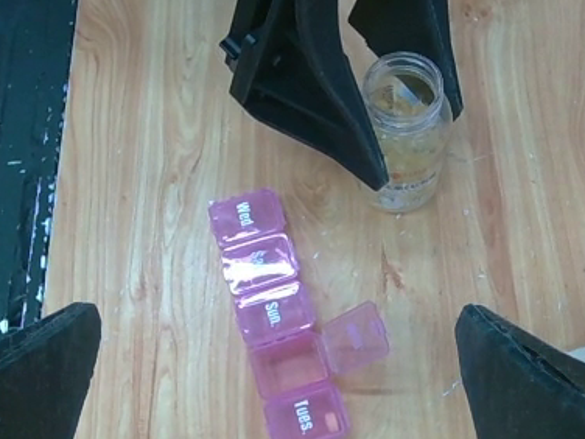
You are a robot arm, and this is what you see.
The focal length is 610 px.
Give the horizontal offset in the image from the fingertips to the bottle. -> 5.6cm to the right
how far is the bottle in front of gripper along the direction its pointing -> 15.0cm
